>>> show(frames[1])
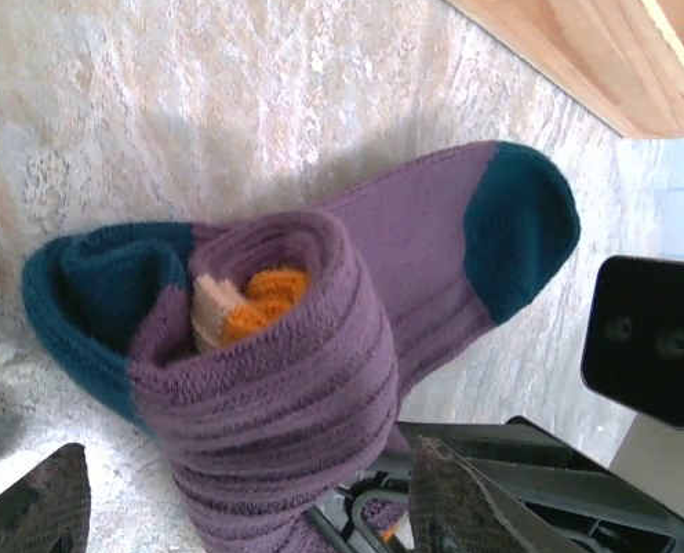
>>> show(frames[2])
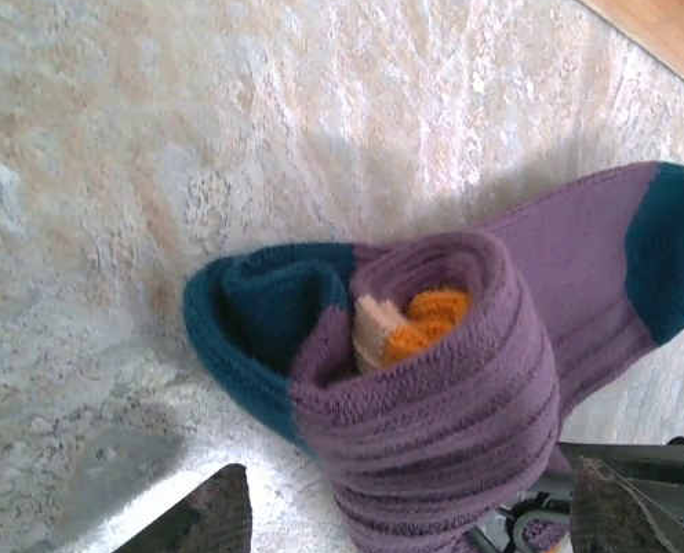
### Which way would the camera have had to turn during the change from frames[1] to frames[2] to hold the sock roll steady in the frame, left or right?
Right.

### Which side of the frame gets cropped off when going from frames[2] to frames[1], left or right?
Left.

